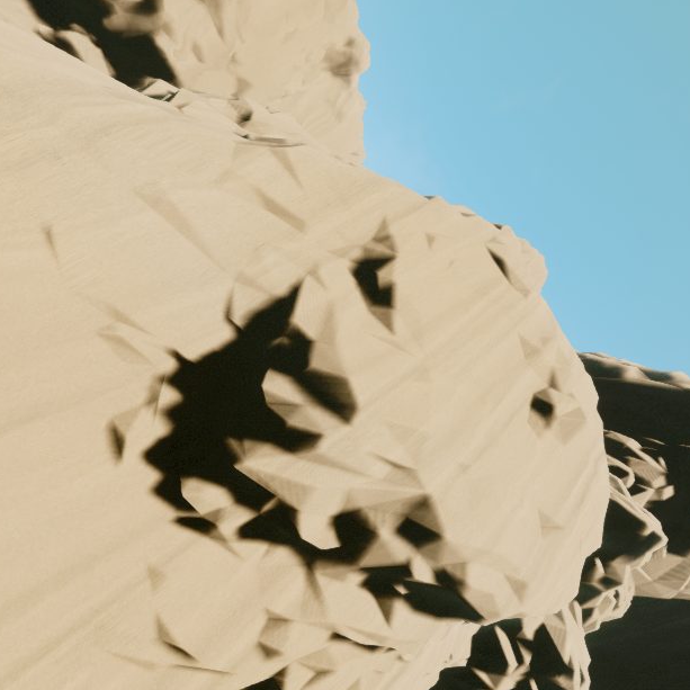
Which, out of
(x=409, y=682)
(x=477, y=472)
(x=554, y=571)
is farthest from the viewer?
(x=409, y=682)

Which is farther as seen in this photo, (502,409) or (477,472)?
(502,409)

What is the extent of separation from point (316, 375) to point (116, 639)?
5.27 m

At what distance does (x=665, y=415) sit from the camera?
21.7m

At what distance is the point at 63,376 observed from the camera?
615 cm

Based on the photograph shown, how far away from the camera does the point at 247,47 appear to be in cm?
2300

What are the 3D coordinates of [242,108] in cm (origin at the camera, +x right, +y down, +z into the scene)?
(-378, -874, 1317)

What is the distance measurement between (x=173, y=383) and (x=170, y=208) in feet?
10.8

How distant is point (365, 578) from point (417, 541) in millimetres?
1502

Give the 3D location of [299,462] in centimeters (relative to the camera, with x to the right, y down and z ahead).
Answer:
(-80, 208, 646)

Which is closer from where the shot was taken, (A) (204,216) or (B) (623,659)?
(A) (204,216)

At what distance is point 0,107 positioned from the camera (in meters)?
5.43

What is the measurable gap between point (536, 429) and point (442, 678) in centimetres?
1197

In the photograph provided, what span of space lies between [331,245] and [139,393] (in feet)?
16.6

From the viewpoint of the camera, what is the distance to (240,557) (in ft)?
22.8

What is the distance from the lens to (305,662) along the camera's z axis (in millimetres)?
7295

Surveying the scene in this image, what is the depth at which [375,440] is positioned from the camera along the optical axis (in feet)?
21.9

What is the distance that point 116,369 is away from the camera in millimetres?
6740

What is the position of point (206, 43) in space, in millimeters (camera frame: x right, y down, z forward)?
(-8624, -18817, 22137)

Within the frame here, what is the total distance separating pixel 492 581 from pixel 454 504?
6.39 feet

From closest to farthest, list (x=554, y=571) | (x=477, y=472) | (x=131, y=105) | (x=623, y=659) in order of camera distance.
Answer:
(x=131, y=105), (x=477, y=472), (x=554, y=571), (x=623, y=659)

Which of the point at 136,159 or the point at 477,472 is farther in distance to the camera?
the point at 477,472

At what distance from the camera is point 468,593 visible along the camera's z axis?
723 cm
